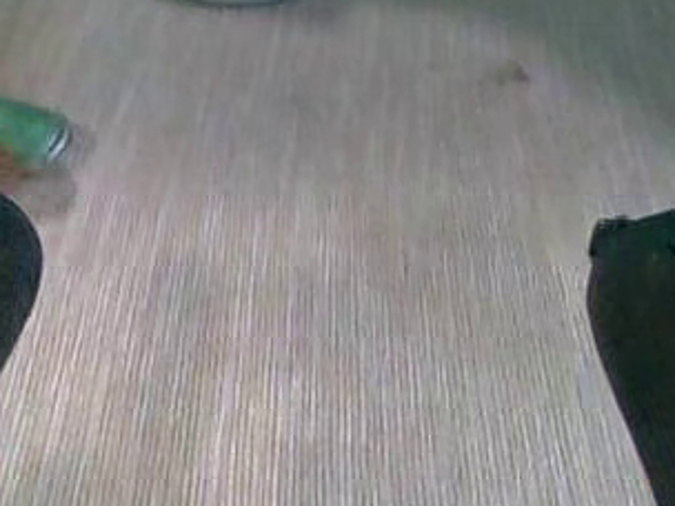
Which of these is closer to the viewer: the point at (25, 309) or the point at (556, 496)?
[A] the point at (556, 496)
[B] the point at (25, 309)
B

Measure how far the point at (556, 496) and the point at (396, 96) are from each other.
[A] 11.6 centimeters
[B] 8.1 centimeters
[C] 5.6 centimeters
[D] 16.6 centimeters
A

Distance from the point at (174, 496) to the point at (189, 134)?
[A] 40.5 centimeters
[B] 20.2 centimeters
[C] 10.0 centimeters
C

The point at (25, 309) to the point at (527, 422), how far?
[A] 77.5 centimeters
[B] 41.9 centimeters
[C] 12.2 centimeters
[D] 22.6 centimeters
C

